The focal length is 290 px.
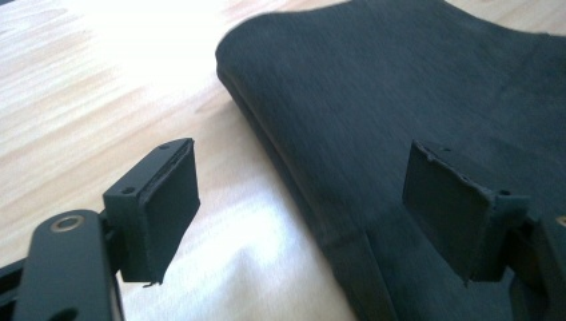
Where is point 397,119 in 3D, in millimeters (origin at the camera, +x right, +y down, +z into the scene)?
(76, -27, 192)

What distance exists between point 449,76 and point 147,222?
0.230 meters

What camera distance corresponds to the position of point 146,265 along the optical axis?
7.2cm

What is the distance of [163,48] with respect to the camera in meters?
0.232

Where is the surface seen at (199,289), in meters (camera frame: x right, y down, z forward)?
(-0.043, 0.066, 0.148)

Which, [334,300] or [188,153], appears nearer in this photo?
[188,153]

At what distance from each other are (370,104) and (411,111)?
0.030m

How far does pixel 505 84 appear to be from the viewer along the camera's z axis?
21.5 cm

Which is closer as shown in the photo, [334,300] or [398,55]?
[334,300]

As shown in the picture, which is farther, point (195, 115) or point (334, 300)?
point (195, 115)

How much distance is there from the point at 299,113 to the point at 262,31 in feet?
0.244

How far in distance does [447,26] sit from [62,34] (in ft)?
1.069

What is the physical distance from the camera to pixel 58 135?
192mm

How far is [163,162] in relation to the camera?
0.274ft

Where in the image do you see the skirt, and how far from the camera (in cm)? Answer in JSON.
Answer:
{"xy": [402, 87], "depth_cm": 20.6}

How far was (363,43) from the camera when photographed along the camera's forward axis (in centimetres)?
22.1

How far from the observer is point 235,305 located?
0.475 ft

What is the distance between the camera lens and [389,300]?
0.425 feet
